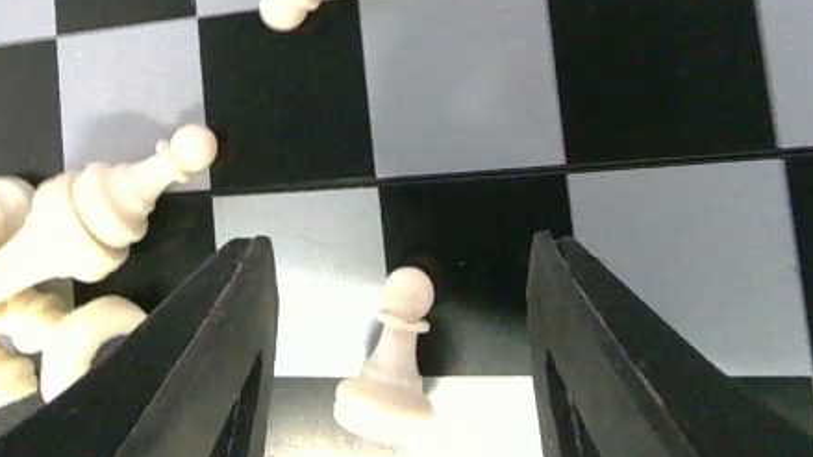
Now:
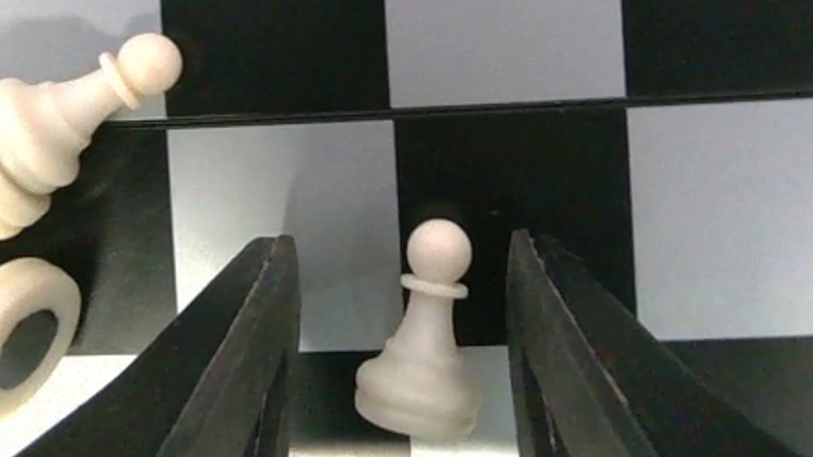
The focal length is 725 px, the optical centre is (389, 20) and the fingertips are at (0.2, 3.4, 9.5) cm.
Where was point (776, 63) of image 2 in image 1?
[698, 132]
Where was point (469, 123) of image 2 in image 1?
[437, 188]
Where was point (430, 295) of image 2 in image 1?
[399, 329]
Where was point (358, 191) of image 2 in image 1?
[353, 245]
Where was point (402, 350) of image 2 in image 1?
[373, 374]
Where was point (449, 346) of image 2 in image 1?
[411, 373]
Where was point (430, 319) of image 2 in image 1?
[398, 349]
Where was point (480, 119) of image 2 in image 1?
[446, 185]
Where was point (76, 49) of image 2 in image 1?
[146, 137]
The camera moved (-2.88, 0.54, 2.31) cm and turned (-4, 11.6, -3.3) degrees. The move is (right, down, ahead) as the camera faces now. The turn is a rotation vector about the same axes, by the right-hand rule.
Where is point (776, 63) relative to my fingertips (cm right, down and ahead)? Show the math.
Same point in image 1: (698, 132)
Lens distortion: small
Without the rotation = (698, 132) rotated by (4, -11.6, 3.3) degrees = (530, 88)
Parallax in x = 530 - 776 = -246 px
Pixels from centre = 530 - 389 = 141 px
Depth = (focal length · move right - pixels from centre · move ahead) / parallax = (725 · (-2.88) - 141 · 2.31) / (-246) = (-2088 - 325.71) / (-246) = -2413.71 / (-246) = 9.8 cm
Right of the camera = (x - centre x) · depth / focal length = (776 - 389) · 9.8 / 725 = 5.2 cm
Down from the camera = (y - centre y) · depth / focal length = (63 - 20) · 9.8 / 725 = 0.6 cm
From the fingertips = (right, down, depth) - fingertips = (5.2, 0.6, 9.8) - (0.2, 3.4, 9.5) = (5.0, -2.8, 0.3) cm
Between the fingers? no
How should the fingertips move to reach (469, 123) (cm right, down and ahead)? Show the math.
Same point in image 1: (437, 188)
Lens distortion: small
Without the rotation = (437, 188) rotated by (4, -11.6, 3.3) degrees = (282, 135)
Parallax in x = 282 - 469 = -187 px
Pixels from centre = 282 - 389 = -107 px
Depth = (focal length · move right - pixels from centre · move ahead) / parallax = (725 · (-2.88) - (-107) · 2.31) / (-187) = (-2088 - (-247.17)) / (-187) = -1840.83 / (-187) = 9.8 cm
Right of the camera = (x - centre x) · depth / focal length = (469 - 389) · 9.8 / 725 = 1.1 cm
Down from the camera = (y - centre y) · depth / focal length = (123 - 20) · 9.8 / 725 = 1.4 cm
From the fingertips = (right, down, depth) - fingertips = (1.1, 1.4, 9.8) - (0.2, 3.4, 9.5) = (0.9, -2.0, 0.3) cm
Between the fingers? maybe
